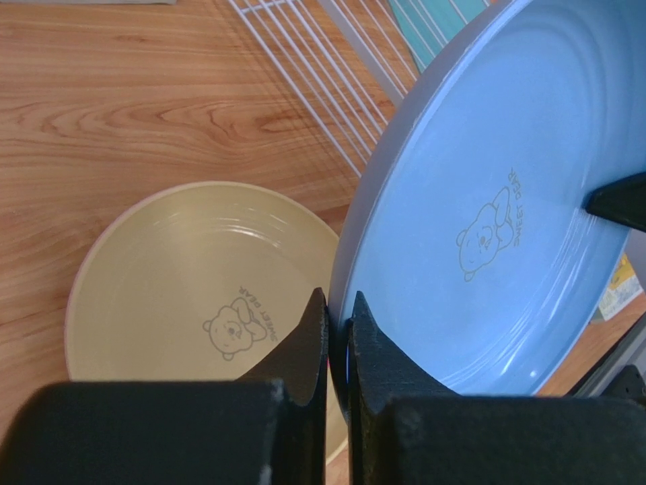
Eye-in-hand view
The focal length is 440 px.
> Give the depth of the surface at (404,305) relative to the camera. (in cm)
~16.2 cm
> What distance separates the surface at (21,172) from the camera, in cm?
~27.5 cm
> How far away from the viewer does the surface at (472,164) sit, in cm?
~15.9 cm
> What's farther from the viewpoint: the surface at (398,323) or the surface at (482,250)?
the surface at (482,250)
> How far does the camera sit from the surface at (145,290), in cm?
~28.6 cm
